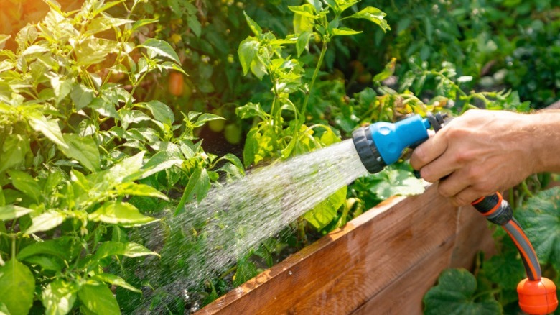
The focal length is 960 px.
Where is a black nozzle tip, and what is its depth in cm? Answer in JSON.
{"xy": [367, 149], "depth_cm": 116.1}
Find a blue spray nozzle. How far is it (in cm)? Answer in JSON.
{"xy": [393, 139], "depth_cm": 115.7}
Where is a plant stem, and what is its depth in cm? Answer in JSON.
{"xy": [313, 81], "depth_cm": 126.7}
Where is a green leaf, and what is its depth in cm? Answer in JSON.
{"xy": [120, 214], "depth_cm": 94.0}
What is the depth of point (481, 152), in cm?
118.6
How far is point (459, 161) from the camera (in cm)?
118.2
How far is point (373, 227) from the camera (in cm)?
132.6
